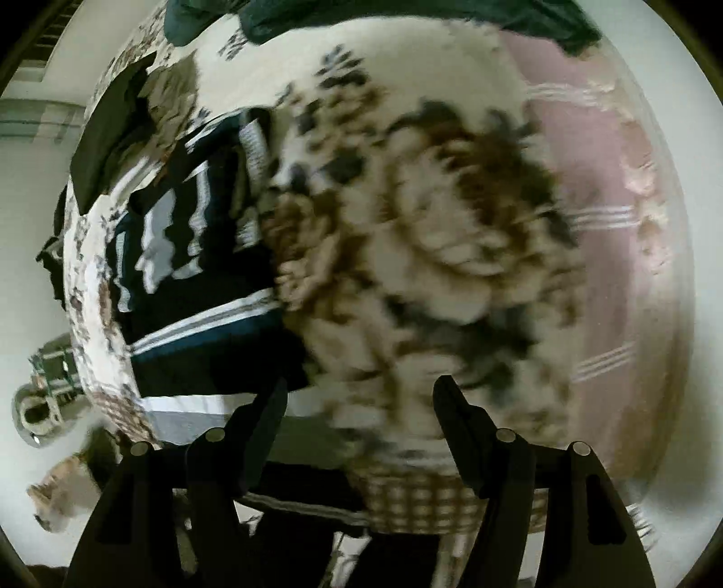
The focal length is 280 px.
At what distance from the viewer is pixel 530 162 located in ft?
0.563

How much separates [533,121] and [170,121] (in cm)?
48.6

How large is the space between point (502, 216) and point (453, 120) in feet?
0.299

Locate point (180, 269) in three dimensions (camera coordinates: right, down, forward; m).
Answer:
(-0.233, -0.050, 0.312)

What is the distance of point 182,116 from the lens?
0.938 ft

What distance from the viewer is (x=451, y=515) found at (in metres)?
0.230

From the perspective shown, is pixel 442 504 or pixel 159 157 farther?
pixel 159 157

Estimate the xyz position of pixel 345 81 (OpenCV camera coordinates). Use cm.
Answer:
(-1.1, -22.1, 20.7)

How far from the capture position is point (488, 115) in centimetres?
17.4

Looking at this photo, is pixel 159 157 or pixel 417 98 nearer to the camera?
pixel 417 98

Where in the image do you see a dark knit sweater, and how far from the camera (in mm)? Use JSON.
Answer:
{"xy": [194, 281], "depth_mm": 304}

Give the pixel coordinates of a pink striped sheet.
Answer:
(609,217)

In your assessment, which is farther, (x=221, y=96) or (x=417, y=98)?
(x=221, y=96)

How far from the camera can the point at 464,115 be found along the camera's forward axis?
0.594 feet

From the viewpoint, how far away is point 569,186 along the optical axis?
6.46 inches

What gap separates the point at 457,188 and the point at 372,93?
12.1 cm

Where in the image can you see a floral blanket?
(452, 235)

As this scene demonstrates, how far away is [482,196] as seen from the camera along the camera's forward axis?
0.191 m

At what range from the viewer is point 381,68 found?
19.3cm

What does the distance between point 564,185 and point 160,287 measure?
0.492m

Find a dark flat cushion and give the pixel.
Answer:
(113,135)
